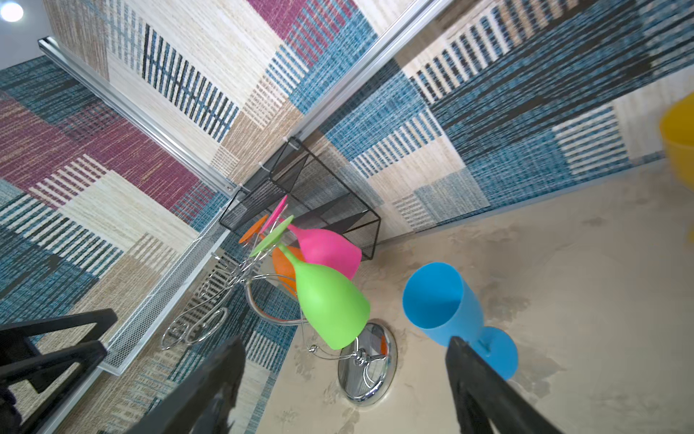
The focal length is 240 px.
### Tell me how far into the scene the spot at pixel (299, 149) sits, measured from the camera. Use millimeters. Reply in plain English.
The camera is 546 millimeters from the spot at pixel (299, 149).

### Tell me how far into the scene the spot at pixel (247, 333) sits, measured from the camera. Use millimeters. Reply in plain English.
The camera is 748 millimeters from the spot at pixel (247, 333).

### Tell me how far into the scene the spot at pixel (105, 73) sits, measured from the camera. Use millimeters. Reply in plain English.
The camera is 635 millimeters from the spot at pixel (105, 73).

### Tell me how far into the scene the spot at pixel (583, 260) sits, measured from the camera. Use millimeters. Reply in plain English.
The camera is 352 millimeters from the spot at pixel (583, 260).

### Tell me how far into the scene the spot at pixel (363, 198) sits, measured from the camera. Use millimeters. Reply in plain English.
The camera is 670 millimeters from the spot at pixel (363, 198).

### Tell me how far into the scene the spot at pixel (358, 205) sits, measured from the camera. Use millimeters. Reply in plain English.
The camera is 635 millimeters from the spot at pixel (358, 205).

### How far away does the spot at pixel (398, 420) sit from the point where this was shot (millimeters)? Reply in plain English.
Its depth is about 398 millimeters.

